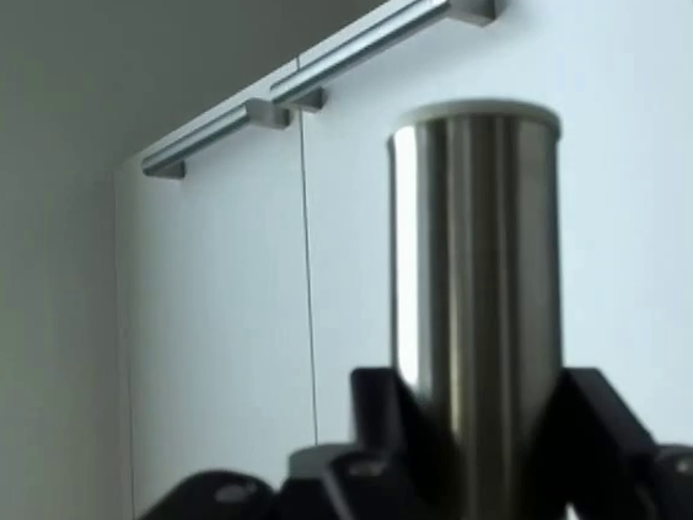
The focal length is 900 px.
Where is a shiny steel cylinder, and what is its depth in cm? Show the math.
Location: (477, 255)
Edge pixels: (392, 337), (560, 334)
Size in pixels = √((560 − 392)² + (337 − 334)²) = 168 px
True size ≈ 2.7 cm
Depth = focal length × true size / size in pixels = 900 × 2.7 / 168 = 14.5 cm
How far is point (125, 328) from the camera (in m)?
0.827
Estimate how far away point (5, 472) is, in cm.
84.6
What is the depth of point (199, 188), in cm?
72.0
